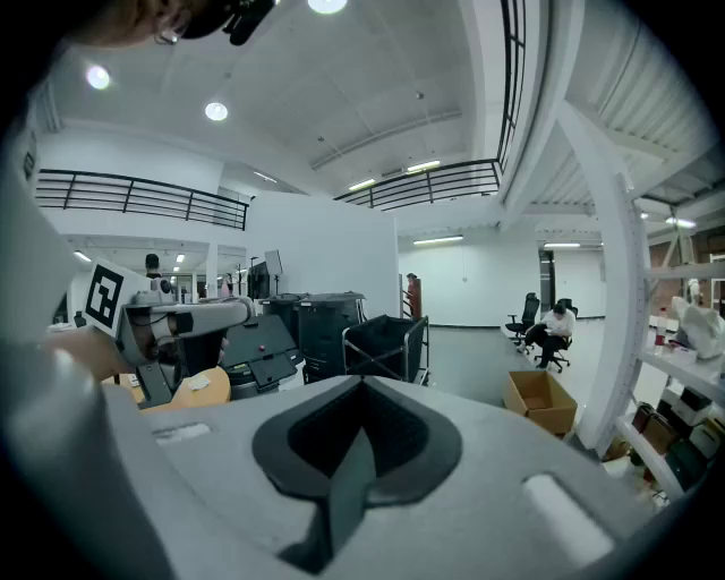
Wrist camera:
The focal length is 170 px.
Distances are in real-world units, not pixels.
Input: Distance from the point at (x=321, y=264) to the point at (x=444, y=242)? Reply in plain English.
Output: In the real scene, the point at (x=444, y=242) and the point at (x=321, y=264) are separated by 3.38 m, point to point.
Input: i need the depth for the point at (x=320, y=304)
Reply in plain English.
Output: The point at (x=320, y=304) is at a depth of 1.41 m.
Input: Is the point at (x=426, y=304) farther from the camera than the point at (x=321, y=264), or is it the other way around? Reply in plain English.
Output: Comparing how far the point at (x=426, y=304) and the point at (x=321, y=264) are from the camera, the farther is the point at (x=426, y=304).
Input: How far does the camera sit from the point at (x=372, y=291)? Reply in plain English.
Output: From where the picture was taken, the point at (x=372, y=291) is about 2.06 m away.
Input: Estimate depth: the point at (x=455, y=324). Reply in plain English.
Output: The camera sees the point at (x=455, y=324) at a depth of 4.08 m.
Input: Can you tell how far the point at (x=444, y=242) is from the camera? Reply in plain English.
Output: Looking through the camera, the point at (x=444, y=242) is about 4.17 m away.
